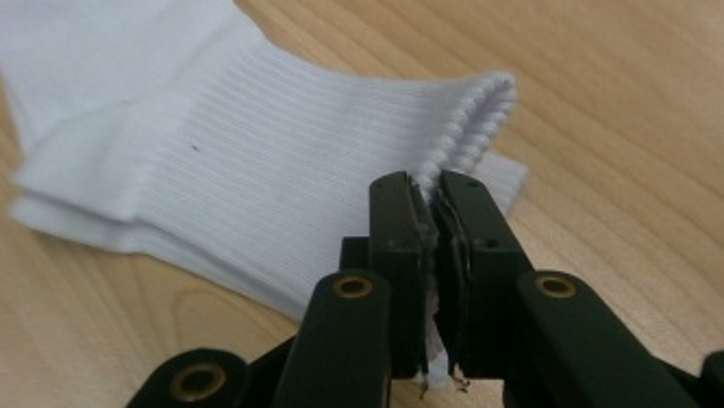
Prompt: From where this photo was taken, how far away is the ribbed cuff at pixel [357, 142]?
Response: 13.8cm

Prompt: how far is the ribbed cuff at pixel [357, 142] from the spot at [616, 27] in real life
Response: 11.0cm

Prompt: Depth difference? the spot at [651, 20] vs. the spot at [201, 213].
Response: 3.0cm

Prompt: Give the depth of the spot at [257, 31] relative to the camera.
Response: 17.3cm

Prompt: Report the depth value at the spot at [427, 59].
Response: 16.9cm

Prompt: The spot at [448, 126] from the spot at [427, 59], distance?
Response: 6.5cm

